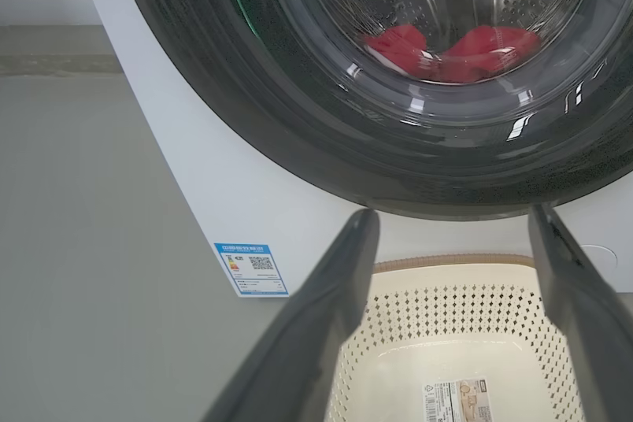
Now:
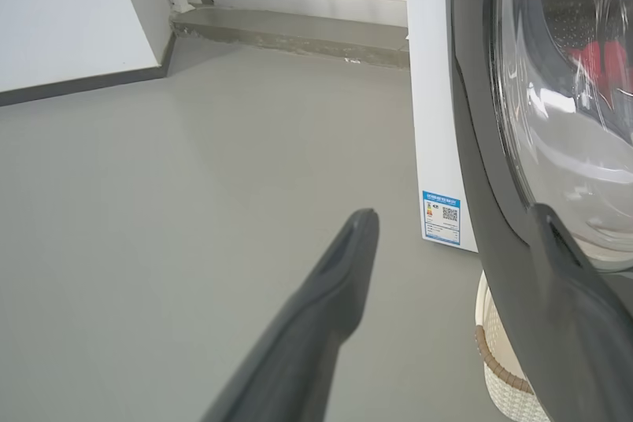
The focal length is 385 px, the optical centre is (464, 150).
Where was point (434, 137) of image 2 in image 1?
[202, 176]
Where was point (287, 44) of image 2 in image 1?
[42, 67]
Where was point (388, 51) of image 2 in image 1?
hidden
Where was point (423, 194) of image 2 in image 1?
[217, 248]
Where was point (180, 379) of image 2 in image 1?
out of view
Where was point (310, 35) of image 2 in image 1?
[71, 51]
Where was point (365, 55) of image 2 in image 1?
hidden
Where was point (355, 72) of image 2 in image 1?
hidden
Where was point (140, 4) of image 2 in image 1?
out of view
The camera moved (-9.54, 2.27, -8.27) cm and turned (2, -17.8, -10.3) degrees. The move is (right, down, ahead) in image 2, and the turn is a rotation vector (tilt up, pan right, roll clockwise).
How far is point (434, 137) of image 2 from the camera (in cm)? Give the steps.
Match in image 1: (202, 176)
Lens distortion: small
With the camera's turn undone = (202, 176) rotated by (-2, 17.8, 10.3) degrees = (348, 154)
Shift in x = 348 − 434 = -86 px
Pixels from centre = 348 − 464 = -116 px
Depth = (focal length × move right − pixels from centre × move ahead) / shift = (385 × (-9.54) − (-116) × (-8.27)) / (-86) = (-3672.9 − 959.32) / (-86) = -4632.22 / (-86) = 53.9 cm
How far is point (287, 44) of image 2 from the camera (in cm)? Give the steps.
Match in image 1: (42, 67)
Lens distortion: too large to triangulate
Estimated depth ≈ 130.5 cm
